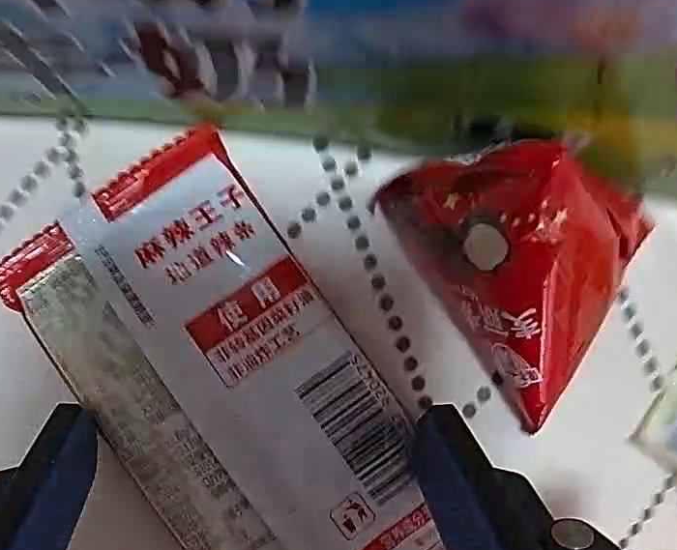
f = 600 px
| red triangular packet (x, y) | (x=529, y=263) |
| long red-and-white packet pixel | (x=229, y=408) |
